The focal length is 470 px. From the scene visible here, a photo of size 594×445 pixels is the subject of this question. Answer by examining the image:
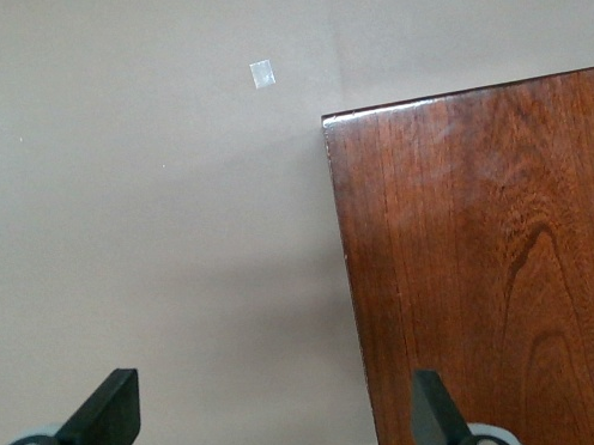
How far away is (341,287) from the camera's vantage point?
1.931 ft

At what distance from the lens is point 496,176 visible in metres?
0.355

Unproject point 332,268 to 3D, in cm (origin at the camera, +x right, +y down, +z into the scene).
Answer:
(4.5, 5.7, 58.6)

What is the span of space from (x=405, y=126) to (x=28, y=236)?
0.499 m

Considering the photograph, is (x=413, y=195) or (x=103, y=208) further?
(x=103, y=208)

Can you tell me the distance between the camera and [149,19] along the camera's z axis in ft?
1.791

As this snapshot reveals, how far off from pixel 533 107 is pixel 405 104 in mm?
98

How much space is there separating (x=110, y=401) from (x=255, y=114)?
462 millimetres

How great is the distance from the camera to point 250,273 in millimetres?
591

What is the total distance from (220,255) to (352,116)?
299 mm

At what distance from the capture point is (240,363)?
0.610 meters

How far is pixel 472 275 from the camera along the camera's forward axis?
1.207 feet

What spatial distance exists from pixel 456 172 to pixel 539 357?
167 mm

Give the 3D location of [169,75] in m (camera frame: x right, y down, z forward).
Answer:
(-0.154, -0.177, 0.555)

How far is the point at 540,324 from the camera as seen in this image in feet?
1.222

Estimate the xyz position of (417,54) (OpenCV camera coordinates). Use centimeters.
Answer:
(14.3, -20.0, 54.0)

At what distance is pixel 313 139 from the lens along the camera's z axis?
561 millimetres

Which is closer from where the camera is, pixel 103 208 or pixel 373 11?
pixel 373 11

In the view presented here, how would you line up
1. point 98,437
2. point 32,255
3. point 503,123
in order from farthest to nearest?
point 32,255, point 503,123, point 98,437

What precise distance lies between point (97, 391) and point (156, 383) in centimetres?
52.5

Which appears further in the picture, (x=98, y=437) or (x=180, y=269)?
(x=180, y=269)

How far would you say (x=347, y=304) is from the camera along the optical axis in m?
0.592

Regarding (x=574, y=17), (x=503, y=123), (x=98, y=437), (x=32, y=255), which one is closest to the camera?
(x=98, y=437)
